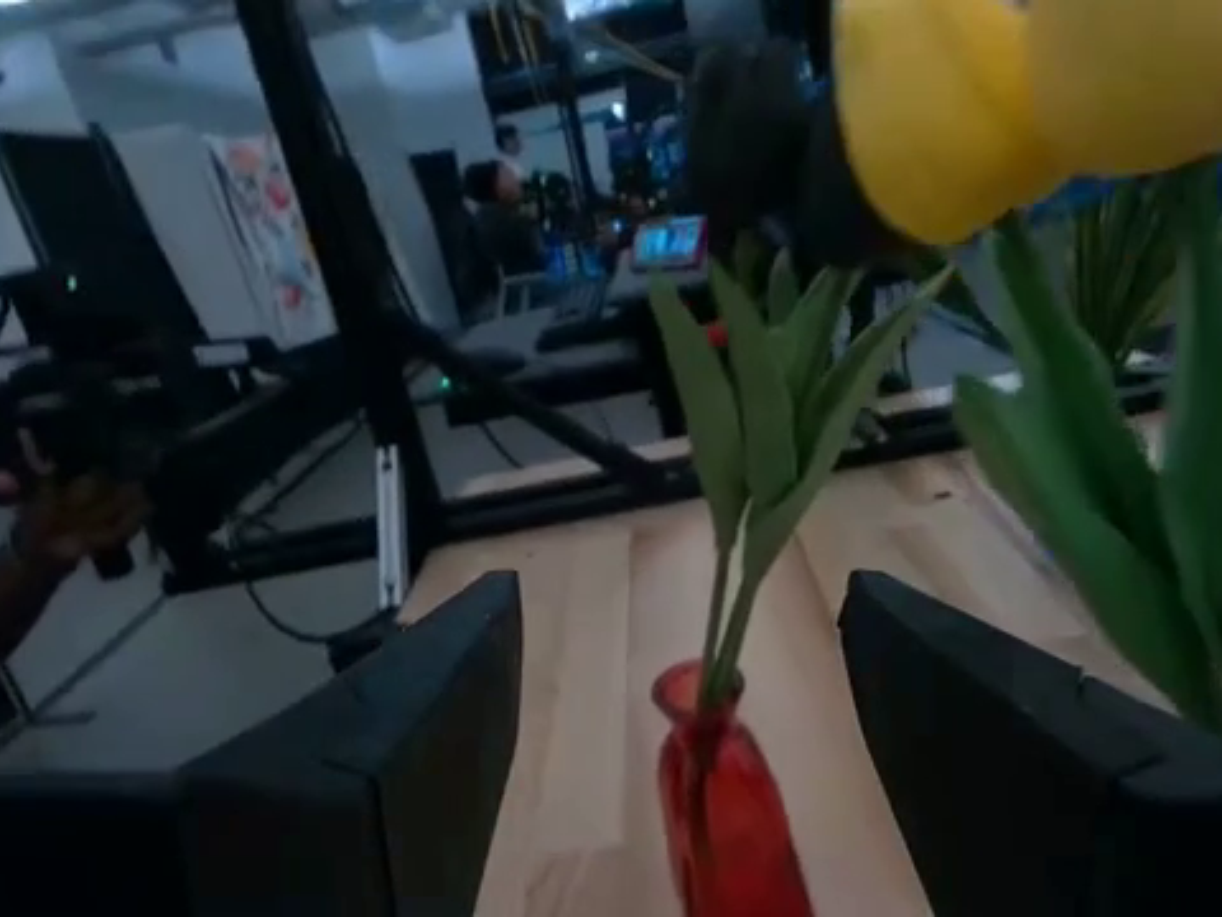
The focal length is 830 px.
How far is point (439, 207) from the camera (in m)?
4.99
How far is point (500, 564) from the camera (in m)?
0.73
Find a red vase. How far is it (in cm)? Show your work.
Pixel: (734, 854)
Edge pixels: (664, 811), (774, 781)
Span in pixels = √((774 − 664)² + (811 − 781)²) = 114 px
Physical span ≈ 4.7 cm
Distance = focal length × physical span ÷ span in pixels = 830 × 4.7 ÷ 114 = 34.2 cm
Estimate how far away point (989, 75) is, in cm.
12.0
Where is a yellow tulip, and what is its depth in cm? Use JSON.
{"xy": [1169, 77], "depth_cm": 10.0}
